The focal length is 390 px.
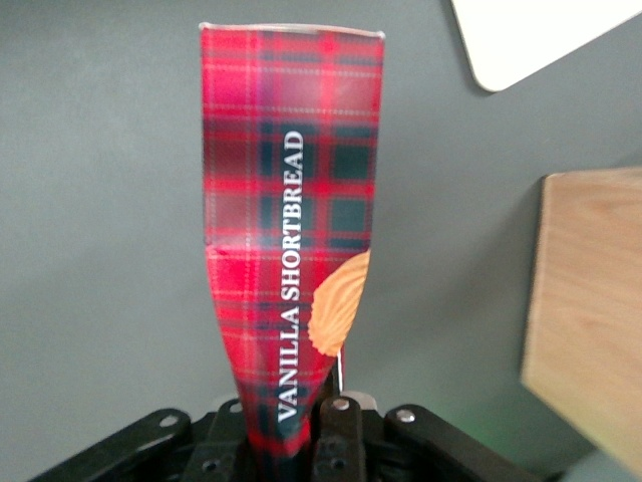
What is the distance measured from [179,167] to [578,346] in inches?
22.45

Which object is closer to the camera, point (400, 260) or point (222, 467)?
point (222, 467)

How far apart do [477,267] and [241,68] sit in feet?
1.820

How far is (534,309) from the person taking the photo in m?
0.606

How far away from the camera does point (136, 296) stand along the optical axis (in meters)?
0.454

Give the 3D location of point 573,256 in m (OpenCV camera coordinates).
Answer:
(0.338, 0.014, 0.524)

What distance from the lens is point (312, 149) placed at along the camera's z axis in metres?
0.082

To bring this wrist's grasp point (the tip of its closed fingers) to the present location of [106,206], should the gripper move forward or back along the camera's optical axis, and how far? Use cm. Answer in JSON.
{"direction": "forward", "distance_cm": 25.5}

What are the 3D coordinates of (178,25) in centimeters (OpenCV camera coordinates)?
(-14.6, -22.1, 38.7)

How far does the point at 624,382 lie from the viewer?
1.564ft

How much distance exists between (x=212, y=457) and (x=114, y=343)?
44.3 centimetres

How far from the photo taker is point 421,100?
475 mm

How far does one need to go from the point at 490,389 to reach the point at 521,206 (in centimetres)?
31.1

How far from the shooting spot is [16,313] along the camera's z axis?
0.426 metres

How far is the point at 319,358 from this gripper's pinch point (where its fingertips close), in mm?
76

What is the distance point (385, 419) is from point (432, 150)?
44.0 centimetres

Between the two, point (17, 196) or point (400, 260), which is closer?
point (17, 196)

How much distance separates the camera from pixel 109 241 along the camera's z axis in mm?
429

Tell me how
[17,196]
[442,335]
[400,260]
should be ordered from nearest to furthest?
[17,196] < [400,260] < [442,335]

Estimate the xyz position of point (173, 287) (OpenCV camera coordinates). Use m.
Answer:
(-0.179, 0.049, 0.462)

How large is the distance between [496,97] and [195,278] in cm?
44.3

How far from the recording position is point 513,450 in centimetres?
71.1

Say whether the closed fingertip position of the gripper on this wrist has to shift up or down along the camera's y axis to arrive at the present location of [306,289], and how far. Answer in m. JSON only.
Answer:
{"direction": "up", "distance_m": 0.043}

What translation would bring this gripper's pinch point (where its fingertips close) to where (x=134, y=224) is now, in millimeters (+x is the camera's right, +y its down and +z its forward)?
(-198, -77, 267)

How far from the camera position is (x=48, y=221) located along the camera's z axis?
0.408m

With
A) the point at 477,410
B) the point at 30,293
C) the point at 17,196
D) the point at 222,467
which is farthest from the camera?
the point at 477,410

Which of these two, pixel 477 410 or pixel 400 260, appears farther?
pixel 477 410
